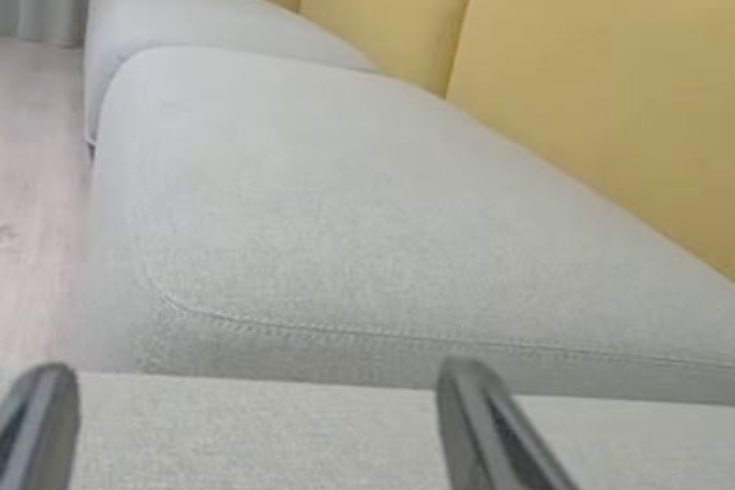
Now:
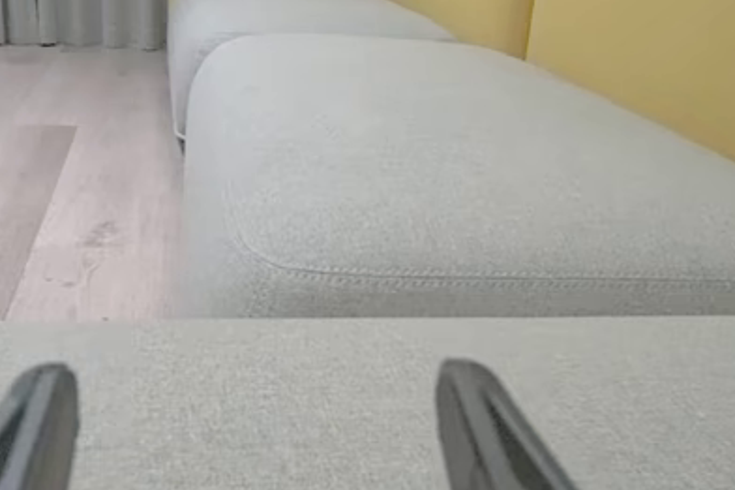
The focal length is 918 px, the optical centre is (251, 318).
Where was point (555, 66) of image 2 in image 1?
[477, 110]
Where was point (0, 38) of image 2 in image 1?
out of view
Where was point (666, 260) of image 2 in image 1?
[587, 330]
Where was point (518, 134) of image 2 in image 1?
[441, 180]
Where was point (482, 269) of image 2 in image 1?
[400, 328]
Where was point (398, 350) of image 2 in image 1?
[312, 434]
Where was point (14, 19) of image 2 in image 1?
out of view
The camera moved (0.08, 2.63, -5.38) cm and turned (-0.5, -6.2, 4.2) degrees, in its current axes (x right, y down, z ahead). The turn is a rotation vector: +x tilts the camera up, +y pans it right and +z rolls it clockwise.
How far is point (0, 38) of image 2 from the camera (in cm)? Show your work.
Same point in image 1: out of view, so can't triangulate
Estimated depth: about 357.4 cm
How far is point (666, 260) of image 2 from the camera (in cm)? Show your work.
Same point in image 1: (587, 330)
Lens distortion: small
With the camera's turn undone = (587, 330) rotated by (0.5, 6.2, -4.2) degrees = (704, 293)
Shift in x = 704 - 666 = 38 px
Pixels from centre = 704 - 251 = 453 px
Depth = (focal length * move right - pixels from centre * move ahead) / shift = (918 * 0.08 - 453 * (-5.38)) / 38 = (73.44 - (-2437.14)) / 38 = 2510.58 / 38 = 66.1 cm
